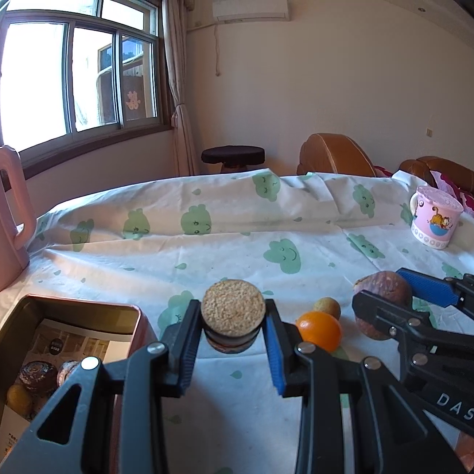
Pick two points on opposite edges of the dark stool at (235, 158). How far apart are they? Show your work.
Real size ~ 57.9 cm
Opposite edges: (201, 160), (265, 157)
Size in pixels = sqrt((265 - 201)**2 + (160 - 157)**2) = 64 px
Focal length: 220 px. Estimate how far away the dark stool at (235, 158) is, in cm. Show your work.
Depth = focal length * real size / size in pixels = 220 * 57.9 / 64 = 199.0 cm
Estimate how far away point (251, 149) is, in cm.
196.7
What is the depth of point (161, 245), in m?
0.289
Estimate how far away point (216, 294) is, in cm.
11.0
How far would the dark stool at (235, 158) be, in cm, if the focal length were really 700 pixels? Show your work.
Depth = focal length * real size / size in pixels = 700 * 57.9 / 64 = 633.3 cm
